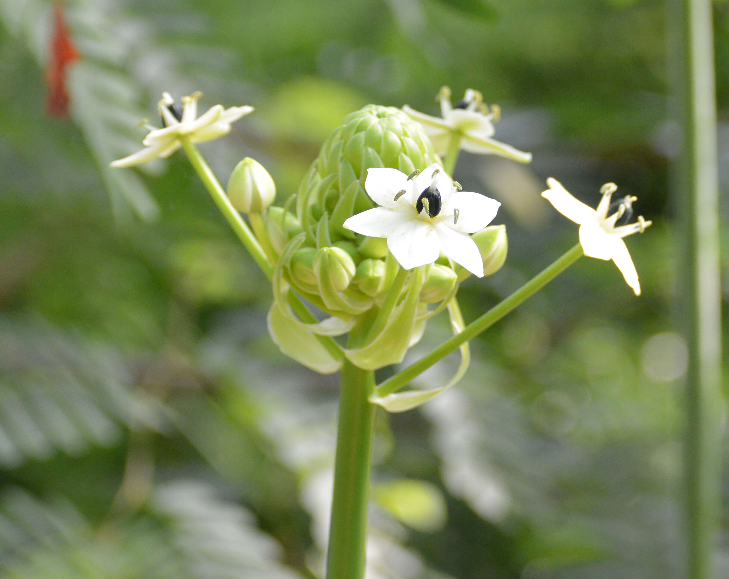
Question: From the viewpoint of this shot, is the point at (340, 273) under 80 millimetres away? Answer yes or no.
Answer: No

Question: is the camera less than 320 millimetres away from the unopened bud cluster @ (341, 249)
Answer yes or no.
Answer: Yes

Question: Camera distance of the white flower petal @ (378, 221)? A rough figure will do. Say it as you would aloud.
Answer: One hundred fifty-nine millimetres

